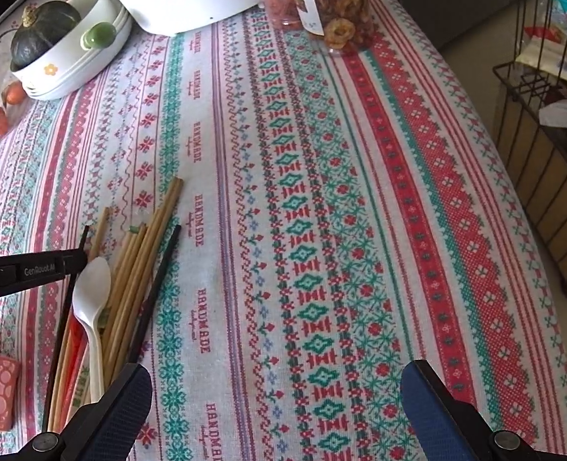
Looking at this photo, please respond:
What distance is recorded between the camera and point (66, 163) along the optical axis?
32.4 cm

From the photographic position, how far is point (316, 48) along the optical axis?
0.959 feet

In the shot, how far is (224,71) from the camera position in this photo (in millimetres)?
306

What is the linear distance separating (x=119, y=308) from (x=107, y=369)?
1.67 inches

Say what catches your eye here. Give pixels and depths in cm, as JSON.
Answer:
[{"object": "white plastic spoon", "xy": [92, 290], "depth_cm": 22.7}, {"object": "dark squash", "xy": [45, 31], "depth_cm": 31.2}]

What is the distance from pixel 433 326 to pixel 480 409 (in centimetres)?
5.2

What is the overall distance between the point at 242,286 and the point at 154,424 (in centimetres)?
10.5

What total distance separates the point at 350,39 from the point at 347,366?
245 mm

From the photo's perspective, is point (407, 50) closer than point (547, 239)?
Yes

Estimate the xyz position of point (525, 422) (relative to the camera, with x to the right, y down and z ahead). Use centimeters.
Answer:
(12.4, 9.4, 13.4)

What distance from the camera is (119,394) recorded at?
0.082 meters

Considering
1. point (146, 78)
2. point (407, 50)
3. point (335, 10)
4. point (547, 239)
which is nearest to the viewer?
point (335, 10)

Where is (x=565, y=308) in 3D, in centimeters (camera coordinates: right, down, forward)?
(40.2, 10.0, 39.3)

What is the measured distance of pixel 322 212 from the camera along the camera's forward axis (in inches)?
8.76

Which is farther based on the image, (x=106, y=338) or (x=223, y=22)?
(x=223, y=22)

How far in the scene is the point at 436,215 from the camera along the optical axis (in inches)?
7.81

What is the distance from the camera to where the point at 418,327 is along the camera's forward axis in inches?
6.92

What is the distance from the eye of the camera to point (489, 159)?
207 millimetres
